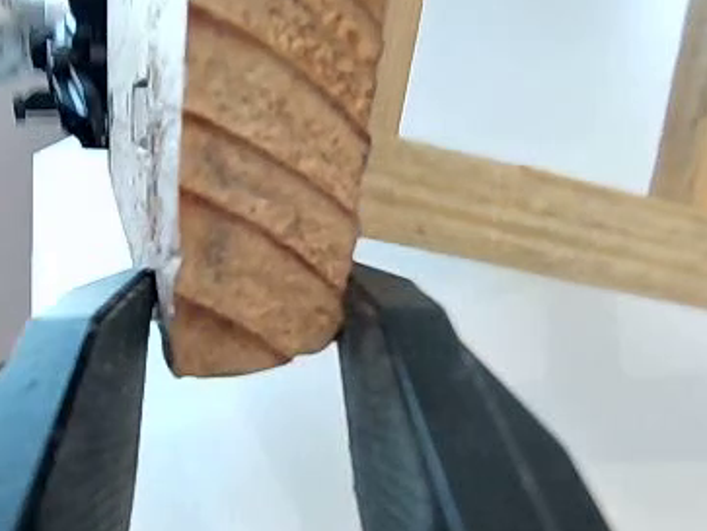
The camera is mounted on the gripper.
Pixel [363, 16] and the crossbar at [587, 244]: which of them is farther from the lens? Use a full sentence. In terms of distance to the camera, between pixel [363, 16] and the crossbar at [587, 244] the larger belongs to the crossbar at [587, 244].
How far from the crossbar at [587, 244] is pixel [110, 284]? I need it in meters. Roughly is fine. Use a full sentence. The 3D distance between pixel [110, 284] and the crossbar at [587, 244] comes to 0.11 m.
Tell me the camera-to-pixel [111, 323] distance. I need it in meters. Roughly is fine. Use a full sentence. From where the picture was taken, pixel [111, 323] is about 0.07 m away.
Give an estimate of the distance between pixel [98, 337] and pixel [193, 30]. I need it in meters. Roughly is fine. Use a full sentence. In the real scene, pixel [98, 337] and pixel [193, 30] are separated by 0.04 m, point to point.
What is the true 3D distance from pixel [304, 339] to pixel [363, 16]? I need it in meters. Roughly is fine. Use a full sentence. The segment joining pixel [304, 339] and pixel [363, 16] has a length of 0.05 m.
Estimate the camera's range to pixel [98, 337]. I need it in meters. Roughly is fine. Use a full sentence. The distance between the lens and pixel [98, 337] is 0.07 m.
